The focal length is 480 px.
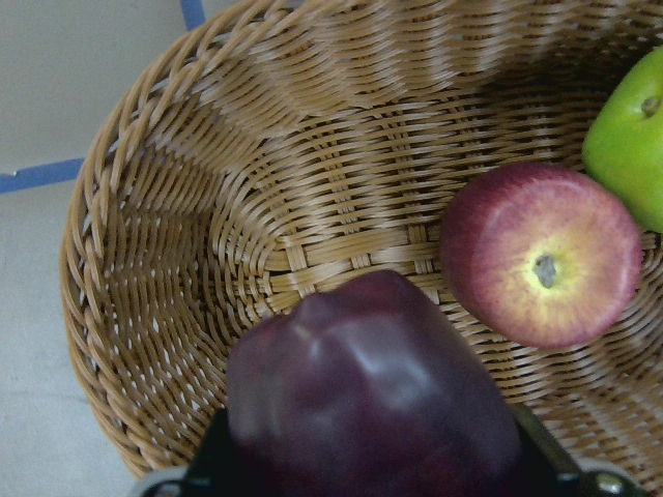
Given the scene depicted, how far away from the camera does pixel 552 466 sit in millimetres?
120

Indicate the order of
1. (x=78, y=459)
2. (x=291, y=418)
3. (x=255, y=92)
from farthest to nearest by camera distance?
(x=78, y=459) → (x=255, y=92) → (x=291, y=418)

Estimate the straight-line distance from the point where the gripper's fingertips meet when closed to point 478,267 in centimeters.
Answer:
7.3

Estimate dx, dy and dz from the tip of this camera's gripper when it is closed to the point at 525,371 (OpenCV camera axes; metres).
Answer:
(0.091, 0.008, 0.098)

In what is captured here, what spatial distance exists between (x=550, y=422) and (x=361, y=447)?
0.171 m

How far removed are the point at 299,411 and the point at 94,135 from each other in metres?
0.190

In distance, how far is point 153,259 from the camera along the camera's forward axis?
0.214 metres

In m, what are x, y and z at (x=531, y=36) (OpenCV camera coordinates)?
(0.088, -0.094, 0.213)

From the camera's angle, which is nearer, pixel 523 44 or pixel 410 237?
pixel 523 44

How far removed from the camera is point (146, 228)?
0.205 metres

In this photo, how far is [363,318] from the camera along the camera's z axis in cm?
12.8

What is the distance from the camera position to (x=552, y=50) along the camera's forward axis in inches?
8.70

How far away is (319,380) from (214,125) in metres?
0.129

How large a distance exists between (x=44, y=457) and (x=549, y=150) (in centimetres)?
32.3

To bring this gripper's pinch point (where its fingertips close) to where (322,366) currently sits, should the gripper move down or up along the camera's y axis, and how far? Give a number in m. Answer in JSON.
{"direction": "up", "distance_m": 0.028}

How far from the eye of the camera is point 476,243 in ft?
0.619

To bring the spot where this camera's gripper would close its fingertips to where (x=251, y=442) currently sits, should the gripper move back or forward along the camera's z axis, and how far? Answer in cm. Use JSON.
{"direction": "back", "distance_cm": 2.9}

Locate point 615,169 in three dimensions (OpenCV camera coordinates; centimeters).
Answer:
(11.8, -3.3, 20.1)

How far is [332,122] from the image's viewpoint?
0.238 meters

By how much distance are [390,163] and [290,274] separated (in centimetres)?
7.7

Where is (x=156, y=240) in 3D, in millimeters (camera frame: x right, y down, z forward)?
(-78, -3, 214)

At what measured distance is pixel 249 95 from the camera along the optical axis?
205mm

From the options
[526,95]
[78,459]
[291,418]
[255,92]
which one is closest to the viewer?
[291,418]

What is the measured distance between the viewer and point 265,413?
0.128 metres

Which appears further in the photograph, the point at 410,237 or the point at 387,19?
the point at 410,237
